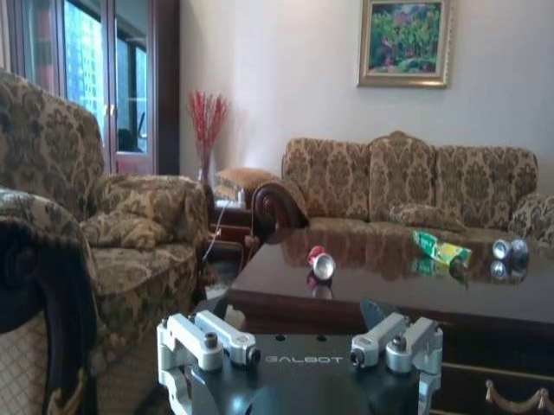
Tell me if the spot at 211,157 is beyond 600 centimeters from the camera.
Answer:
No.
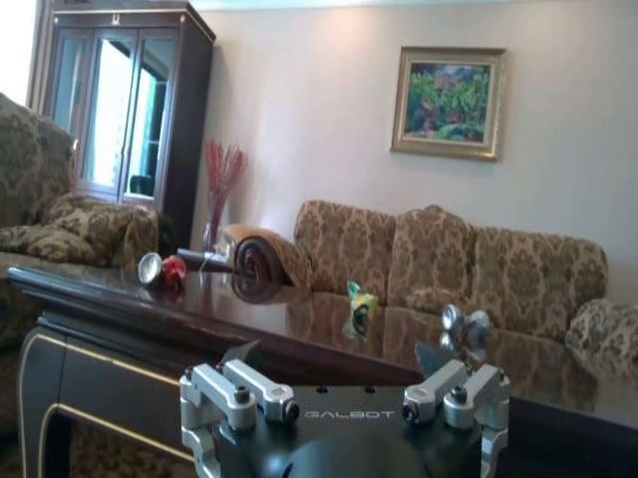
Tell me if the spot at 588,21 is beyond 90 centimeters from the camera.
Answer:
Yes.
